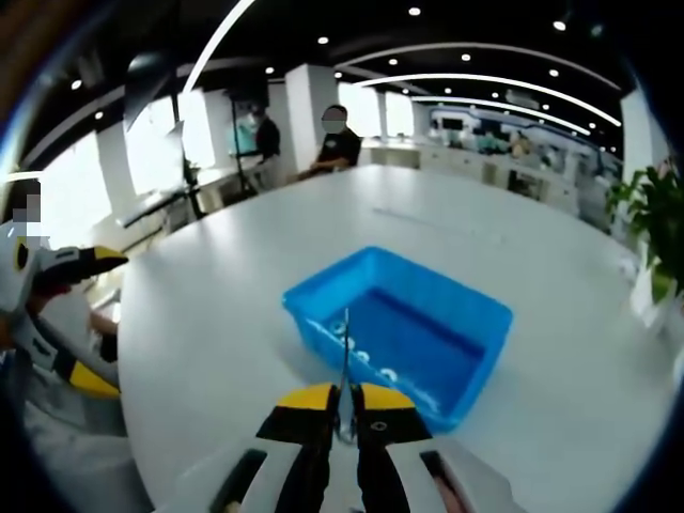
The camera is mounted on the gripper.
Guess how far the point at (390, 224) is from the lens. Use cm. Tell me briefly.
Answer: 43.5 centimeters or so.
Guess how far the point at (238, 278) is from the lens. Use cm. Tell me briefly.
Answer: 32.3 centimeters or so.
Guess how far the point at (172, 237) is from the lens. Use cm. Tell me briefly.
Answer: 52.7 centimeters or so.
